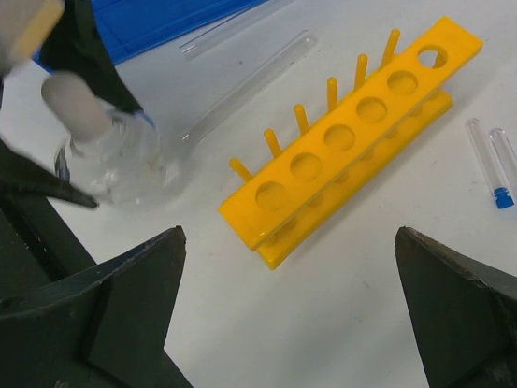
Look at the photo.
Q: Would turning the camera to the left make the blue tray @ [148, 7] drift toward the edge of the frame?
A: no
Q: Should a rope on the blue tray @ [148, 7] be pulled leftwards to centre it in the frame?
A: no
